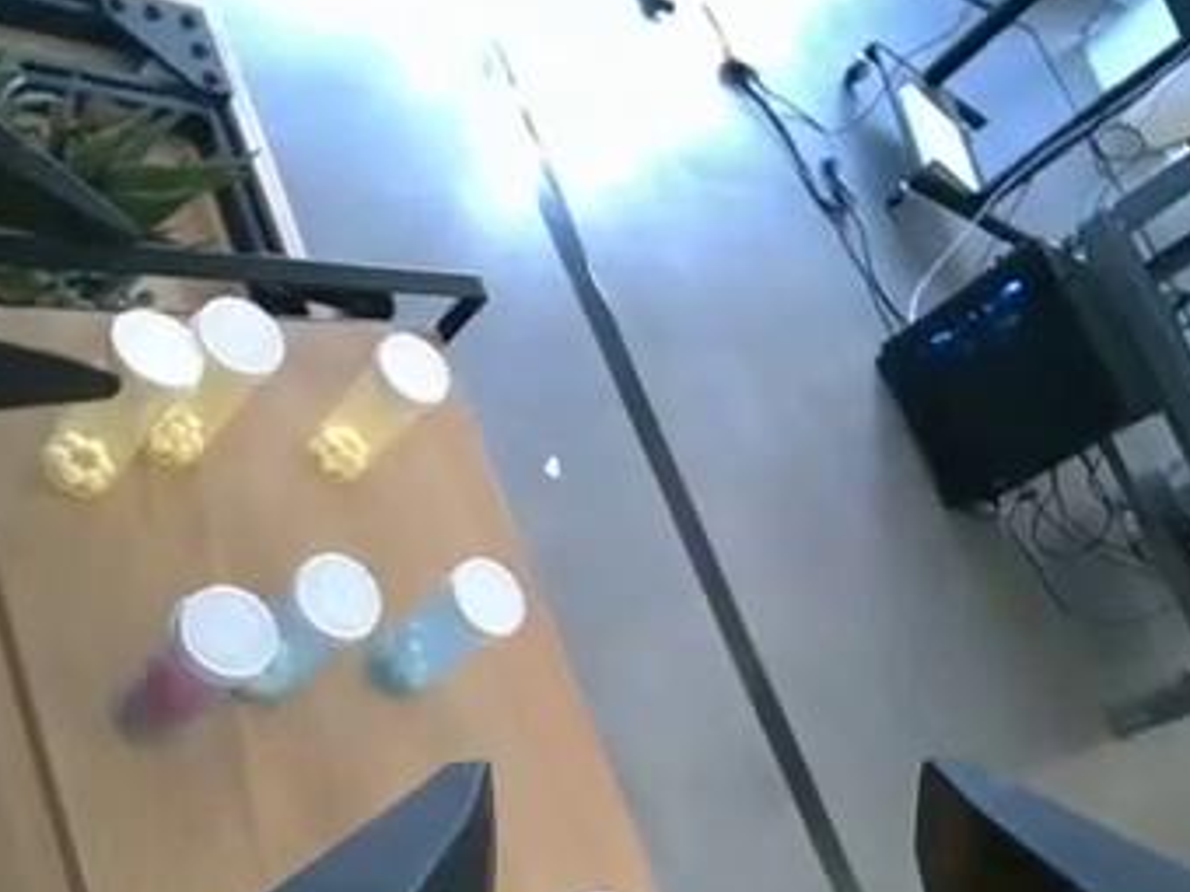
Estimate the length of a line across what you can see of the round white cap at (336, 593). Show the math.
Real size ≈ 2.6 cm
Edges: (305, 562), (372, 629)
Size in pixels = √((372 − 305)² + (629 − 562)²) = 95 px
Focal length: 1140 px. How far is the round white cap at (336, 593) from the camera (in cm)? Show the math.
Distance = focal length × real size / size in pixels = 1140 × 2.6 / 95 = 31.2 cm
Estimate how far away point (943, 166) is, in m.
3.204
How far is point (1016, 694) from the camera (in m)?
2.622
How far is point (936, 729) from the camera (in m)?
2.369
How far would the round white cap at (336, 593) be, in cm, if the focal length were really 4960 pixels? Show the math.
Distance = focal length × real size / size in pixels = 4960 × 2.6 / 95 = 135.7 cm
